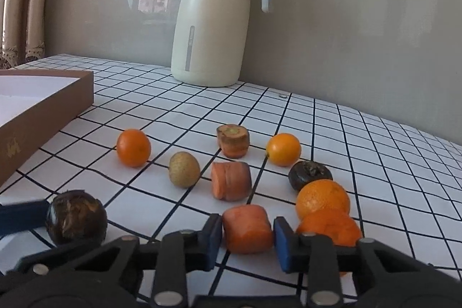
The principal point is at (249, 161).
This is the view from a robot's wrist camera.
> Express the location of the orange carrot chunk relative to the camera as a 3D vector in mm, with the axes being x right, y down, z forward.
(0, 35, 135)
